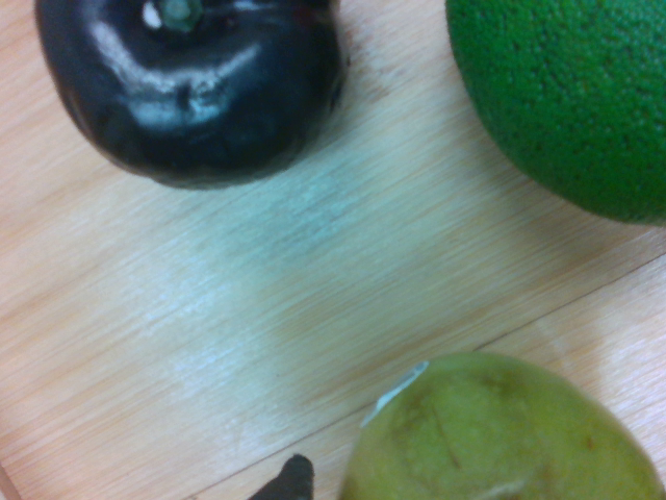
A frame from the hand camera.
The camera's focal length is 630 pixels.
Input: camera distance: the dark glossy fruit @ (198, 88) less than the tray floor @ (260, 302)?
Output: yes
Input: Please report the distance between the lens and point (104, 432).
Output: 16.0 centimeters
Input: Estimate the camera's range to point (72, 357).
Output: 15.9 centimeters
Input: Range to point (56, 360)?
Output: 15.9 centimeters
Input: Point (607, 294) — depth?
Output: 15.2 centimeters
Input: Say how far the dark glossy fruit @ (198, 88) is from point (56, 360).
Output: 8.8 centimeters
